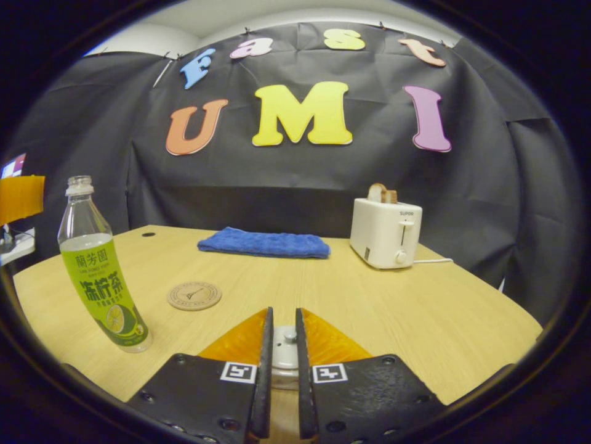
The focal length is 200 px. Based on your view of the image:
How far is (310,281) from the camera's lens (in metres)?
0.359

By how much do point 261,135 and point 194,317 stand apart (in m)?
0.663

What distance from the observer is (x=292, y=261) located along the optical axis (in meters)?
0.459

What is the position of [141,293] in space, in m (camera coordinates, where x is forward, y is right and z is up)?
(0.232, -0.258, -0.135)

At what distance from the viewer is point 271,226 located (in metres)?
0.686

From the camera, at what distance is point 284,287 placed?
329mm

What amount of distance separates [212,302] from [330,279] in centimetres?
22.9

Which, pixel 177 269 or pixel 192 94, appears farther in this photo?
pixel 192 94

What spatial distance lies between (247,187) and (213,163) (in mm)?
187

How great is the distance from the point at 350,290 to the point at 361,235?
0.725 ft

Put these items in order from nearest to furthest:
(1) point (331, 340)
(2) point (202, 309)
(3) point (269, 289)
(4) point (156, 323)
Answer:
(1) point (331, 340), (4) point (156, 323), (2) point (202, 309), (3) point (269, 289)

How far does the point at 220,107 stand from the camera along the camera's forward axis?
64.7 centimetres

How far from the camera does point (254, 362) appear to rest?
7.2 cm

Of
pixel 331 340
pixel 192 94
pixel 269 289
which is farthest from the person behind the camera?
pixel 192 94

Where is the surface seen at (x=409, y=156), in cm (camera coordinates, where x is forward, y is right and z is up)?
(53.9, 38.2, 24.7)

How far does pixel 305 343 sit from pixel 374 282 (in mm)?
307

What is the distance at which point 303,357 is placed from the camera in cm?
7.7

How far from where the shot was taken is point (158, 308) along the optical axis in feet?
0.681

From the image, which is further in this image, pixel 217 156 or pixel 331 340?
pixel 217 156

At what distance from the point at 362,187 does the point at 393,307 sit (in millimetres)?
450

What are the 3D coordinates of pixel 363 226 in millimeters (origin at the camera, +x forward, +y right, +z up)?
(493, 179, -11)

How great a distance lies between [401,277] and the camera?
1.204 feet

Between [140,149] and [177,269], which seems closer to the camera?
[177,269]
